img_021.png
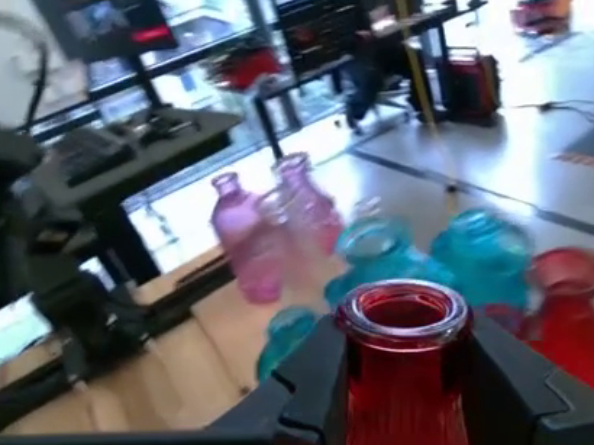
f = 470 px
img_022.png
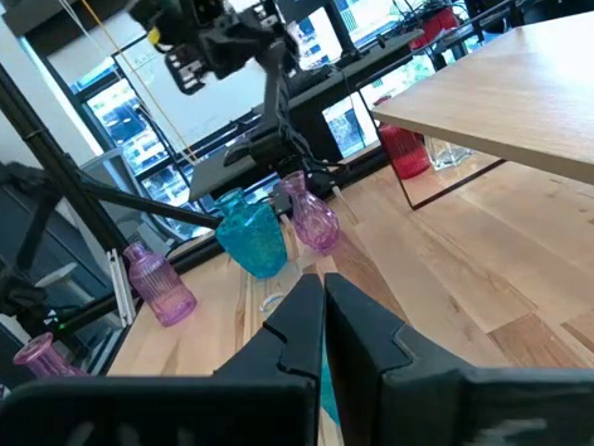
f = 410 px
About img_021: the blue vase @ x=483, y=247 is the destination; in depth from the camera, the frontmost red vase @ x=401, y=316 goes farther
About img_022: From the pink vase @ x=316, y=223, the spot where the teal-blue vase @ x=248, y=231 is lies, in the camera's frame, 93 millimeters left, 10 millimeters down and 13 millimeters back.
